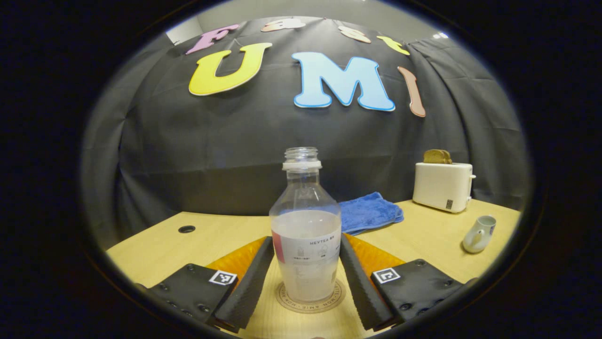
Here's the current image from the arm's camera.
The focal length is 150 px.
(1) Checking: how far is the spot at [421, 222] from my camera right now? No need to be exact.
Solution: Approximately 0.31 m.
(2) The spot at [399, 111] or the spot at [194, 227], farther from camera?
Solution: The spot at [399, 111] is more distant.
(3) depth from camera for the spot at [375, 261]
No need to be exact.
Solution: The depth is 0.08 m.
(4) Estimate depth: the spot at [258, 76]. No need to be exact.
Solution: It's roughly 0.41 m from the lens.
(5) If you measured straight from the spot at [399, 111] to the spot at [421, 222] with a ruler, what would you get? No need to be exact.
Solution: Approximately 0.46 m.
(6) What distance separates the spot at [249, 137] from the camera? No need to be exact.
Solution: The camera is 0.43 m from the spot at [249, 137].
